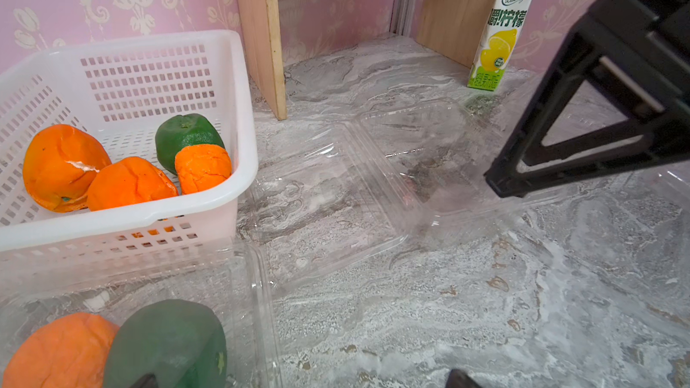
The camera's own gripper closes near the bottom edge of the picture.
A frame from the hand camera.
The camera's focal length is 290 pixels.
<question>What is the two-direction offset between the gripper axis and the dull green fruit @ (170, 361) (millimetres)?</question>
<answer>left 70 mm, then down 42 mm</answer>
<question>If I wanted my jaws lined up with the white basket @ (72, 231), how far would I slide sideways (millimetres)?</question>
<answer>left 125 mm</answer>
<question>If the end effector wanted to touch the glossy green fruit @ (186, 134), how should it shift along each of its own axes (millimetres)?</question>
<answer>left 124 mm, then up 25 mm, then forward 252 mm</answer>
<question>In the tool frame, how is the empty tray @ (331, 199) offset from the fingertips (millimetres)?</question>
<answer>right 31 mm, then down 37 mm, then forward 235 mm</answer>
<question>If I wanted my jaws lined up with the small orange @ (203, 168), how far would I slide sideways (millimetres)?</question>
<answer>left 91 mm</answer>
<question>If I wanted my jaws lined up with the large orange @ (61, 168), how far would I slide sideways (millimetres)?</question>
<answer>left 228 mm</answer>
